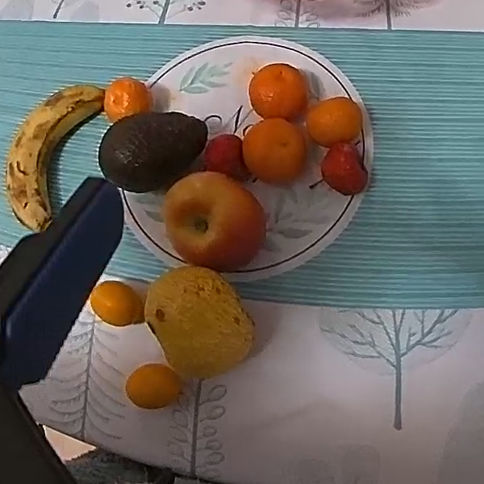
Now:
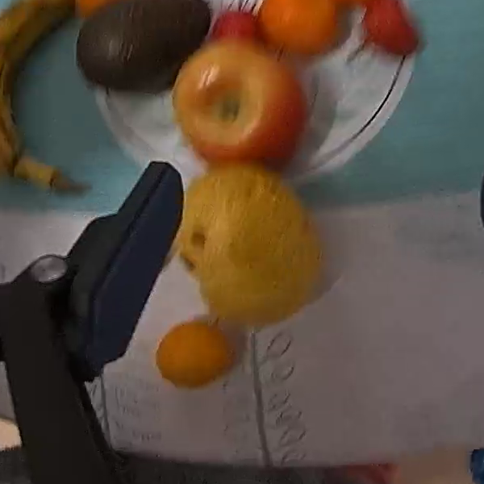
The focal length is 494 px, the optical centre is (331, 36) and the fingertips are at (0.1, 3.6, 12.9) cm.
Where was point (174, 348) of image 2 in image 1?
[139, 380]
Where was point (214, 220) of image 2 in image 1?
[172, 302]
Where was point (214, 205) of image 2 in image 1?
[174, 292]
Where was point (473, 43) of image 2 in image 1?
[419, 187]
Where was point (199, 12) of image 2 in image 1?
[196, 134]
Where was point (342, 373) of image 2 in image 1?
[258, 422]
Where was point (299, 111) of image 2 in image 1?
[259, 228]
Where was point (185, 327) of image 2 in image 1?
[148, 368]
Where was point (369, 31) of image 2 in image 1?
[325, 172]
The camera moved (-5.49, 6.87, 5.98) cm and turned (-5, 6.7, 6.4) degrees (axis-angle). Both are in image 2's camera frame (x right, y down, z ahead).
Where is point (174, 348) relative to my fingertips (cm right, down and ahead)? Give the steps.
Same point in image 1: (139, 380)
Lens distortion: too large to triangulate
Depth ≈ 18.5 cm
Right of the camera ≈ -7.2 cm
Down from the camera ≈ 14.3 cm
Offset = (right, down, depth) − fingertips = (-7.2, 14.3, 18.5) − (0.1, 3.6, 12.9) = (-7.3, 10.7, 5.6) cm
Between the fingers? no
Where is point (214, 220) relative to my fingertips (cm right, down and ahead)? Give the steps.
Same point in image 1: (172, 302)
Lens distortion: too large to triangulate
Depth ≈ 17.4 cm
Right of the camera ≈ -4.5 cm
Down from the camera ≈ 7.0 cm
Offset = (right, down, depth) − fingertips = (-4.5, 7.0, 17.4) − (0.1, 3.6, 12.9) = (-4.6, 3.4, 4.5) cm
Between the fingers? no
